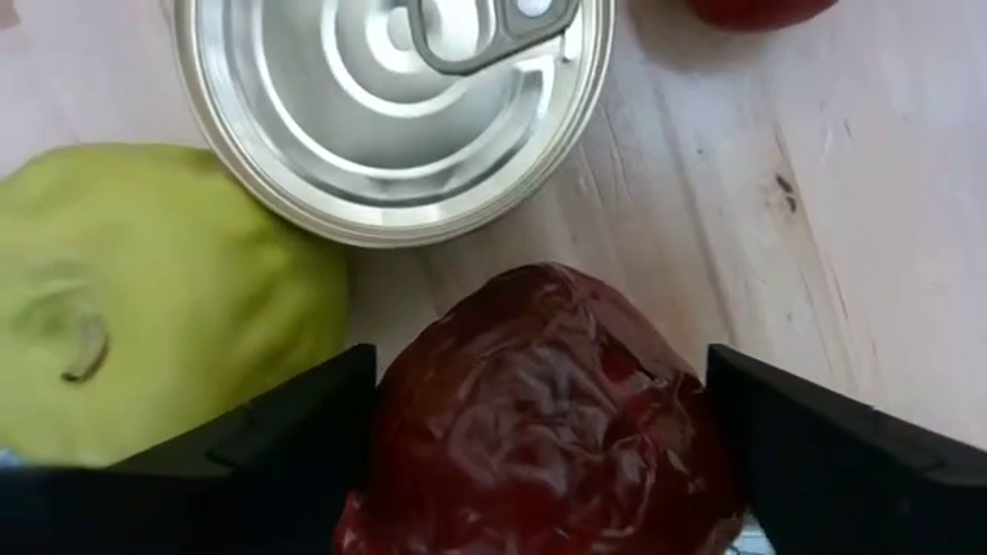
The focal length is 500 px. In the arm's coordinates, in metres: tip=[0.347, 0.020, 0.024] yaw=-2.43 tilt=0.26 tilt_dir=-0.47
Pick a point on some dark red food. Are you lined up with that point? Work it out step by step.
Dark red food: at (538, 417)
Going straight down, the gripper lands at: (543, 364)
Error right in the picture ≈ -0.001 m
Error up in the picture ≈ 0.001 m
Picture right, in the arm's axes = (cos(yaw), sin(yaw)) = (cos(-2.43), sin(-2.43)) = (-0.757, -0.653)
Picture up, in the arm's axes = (-sin(yaw), cos(yaw)) = (0.653, -0.757)
Move = error right × picture right + error up × picture up = -0.001 × (-0.757, -0.653) + 0.001 × (0.653, -0.757) = (0.001, 0.000) m
Goal = tip + move = (0.347, 0.020) + (0.001, 0.000) = (0.348, 0.020) m
Length of the move = √(0.001² + 0.000²) = 0.001 m
Lined up (within 0.02 m)? 0.001 < 0.02, so yes
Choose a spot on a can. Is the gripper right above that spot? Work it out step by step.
Can: at (392, 107)
Going straight down, the gripper lands at: (543, 364)
Error right in the picture ≈ -0.032 m
Error up in the picture ≈ 0.054 m
Picture right, in the arm's axes = (cos(yaw), sin(yaw)) = (cos(-2.43), sin(-2.43)) = (-0.757, -0.653)
Picture up, in the arm's axes = (-sin(yaw), cos(yaw)) = (0.653, -0.757)
Move = error right × picture right + error up × picture up = -0.032 × (-0.757, -0.653) + 0.054 × (0.653, -0.757) = (0.059, -0.020) m
Goal = tip + move = (0.347, 0.020) + (0.059, -0.020) = (0.406, 0.000) m
Length of the move = √(0.059² + (-0.020)²) = 0.062 m
Lined up (within 0.02 m)? 0.062 ≥ 0.02, so no
